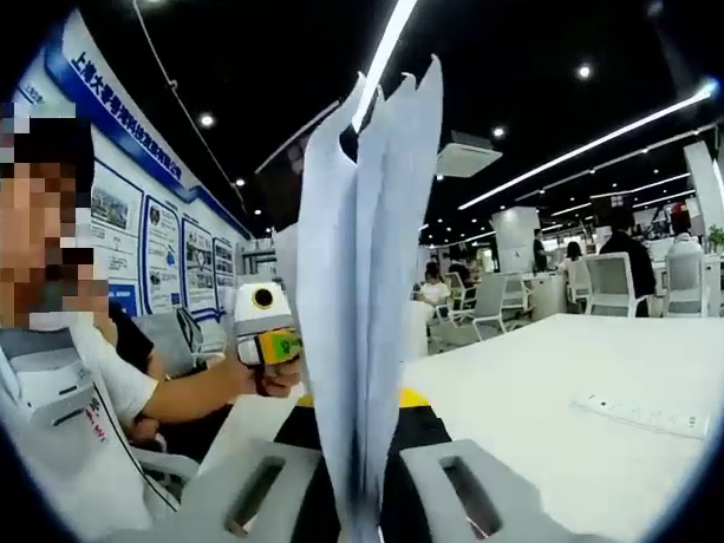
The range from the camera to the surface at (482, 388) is 42 cm.
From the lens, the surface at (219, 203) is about 344 cm away.
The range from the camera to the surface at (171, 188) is 191 cm.
